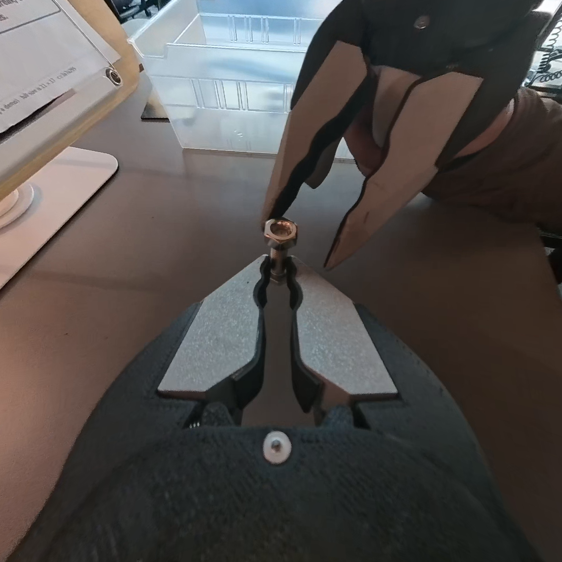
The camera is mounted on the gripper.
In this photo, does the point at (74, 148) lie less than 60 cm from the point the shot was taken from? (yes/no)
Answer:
yes
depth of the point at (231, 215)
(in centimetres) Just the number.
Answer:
24.7
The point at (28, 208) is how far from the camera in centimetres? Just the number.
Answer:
23.9
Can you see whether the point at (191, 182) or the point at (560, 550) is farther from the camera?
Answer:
point at (191, 182)
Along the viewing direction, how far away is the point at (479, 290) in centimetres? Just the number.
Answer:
20.9
